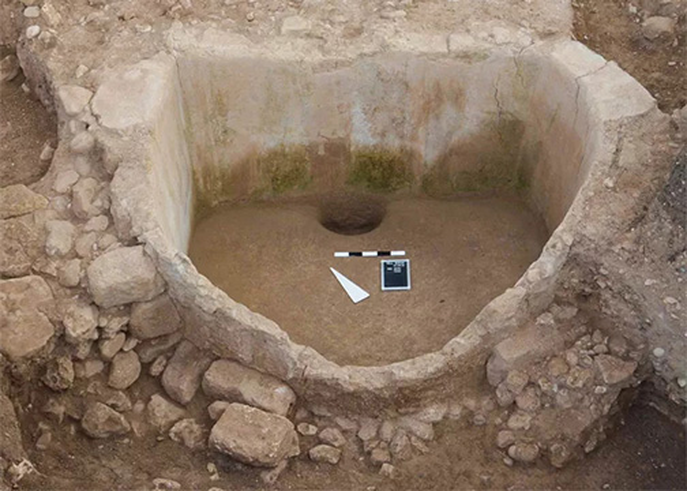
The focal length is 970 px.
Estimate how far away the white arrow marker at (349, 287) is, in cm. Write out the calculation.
Opposite edges: (329, 268), (369, 297)
Actual size parallel to the image plane: about 26.1 cm
Apparent size = sqrt((369 - 329)^2 + (297 - 268)^2) = 49 px
Distance from the camera = focal length * actual size / apparent size = 970 * 26.1 / 49 = 516.7 cm
